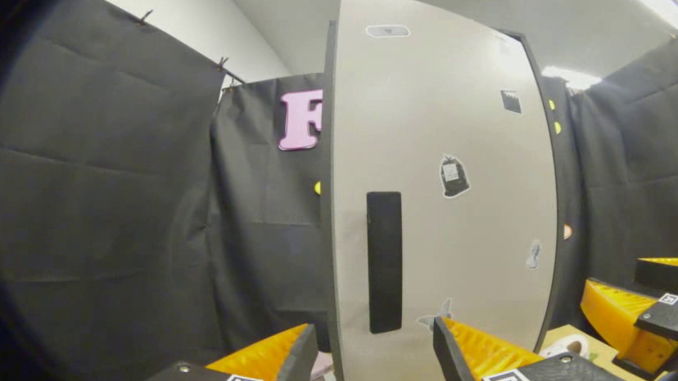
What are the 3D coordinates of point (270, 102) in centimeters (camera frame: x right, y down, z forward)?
(-35.6, -50.3, 123.6)

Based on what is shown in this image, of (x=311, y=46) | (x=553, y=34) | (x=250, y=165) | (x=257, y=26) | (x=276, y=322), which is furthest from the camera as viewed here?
(x=311, y=46)

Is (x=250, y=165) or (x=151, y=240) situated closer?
(x=151, y=240)

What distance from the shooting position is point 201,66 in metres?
1.08

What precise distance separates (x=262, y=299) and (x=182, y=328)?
0.40m

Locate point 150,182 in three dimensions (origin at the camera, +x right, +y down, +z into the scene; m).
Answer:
(-0.738, -0.031, 0.827)

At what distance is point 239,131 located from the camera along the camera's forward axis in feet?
3.90

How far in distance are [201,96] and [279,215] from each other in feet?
2.58

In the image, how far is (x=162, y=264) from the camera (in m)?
0.81

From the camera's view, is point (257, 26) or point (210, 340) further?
point (257, 26)

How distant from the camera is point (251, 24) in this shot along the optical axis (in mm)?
1964

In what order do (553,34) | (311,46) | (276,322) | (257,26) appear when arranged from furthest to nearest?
1. (311,46)
2. (257,26)
3. (553,34)
4. (276,322)

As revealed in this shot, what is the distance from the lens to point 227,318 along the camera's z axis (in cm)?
98.2

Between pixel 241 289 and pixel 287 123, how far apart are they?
875 millimetres

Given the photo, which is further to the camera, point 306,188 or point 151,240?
point 306,188

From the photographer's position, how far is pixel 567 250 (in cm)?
72.6

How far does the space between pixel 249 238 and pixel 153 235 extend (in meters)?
0.41

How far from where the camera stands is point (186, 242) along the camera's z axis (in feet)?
3.10

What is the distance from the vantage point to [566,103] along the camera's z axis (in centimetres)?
83.4

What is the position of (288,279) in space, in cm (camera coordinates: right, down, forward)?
(-21.1, 40.9, 100.1)

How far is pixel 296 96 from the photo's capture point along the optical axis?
1.21 metres

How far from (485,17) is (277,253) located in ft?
8.30

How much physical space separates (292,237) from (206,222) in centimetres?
40.7
